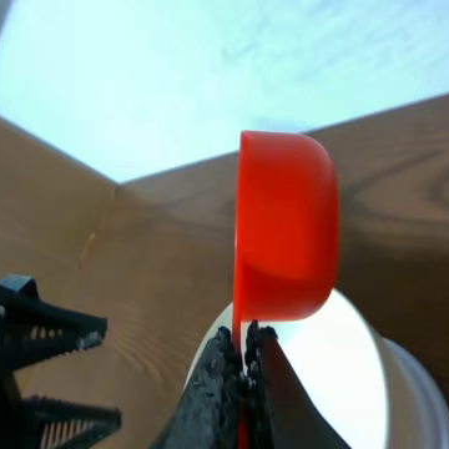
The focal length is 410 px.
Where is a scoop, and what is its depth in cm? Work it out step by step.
Position in the image: (288, 206)
Opposite edges: (236, 239), (338, 243)
Apparent size = sqrt((338 - 236)^2 + (243 - 239)^2) = 102 px
Physical size ≈ 2.6 cm
Depth = focal length * physical size / apparent size = 410 * 2.6 / 102 = 10.5 cm
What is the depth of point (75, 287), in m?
0.91
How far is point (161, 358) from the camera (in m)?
0.54
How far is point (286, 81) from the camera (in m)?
0.44
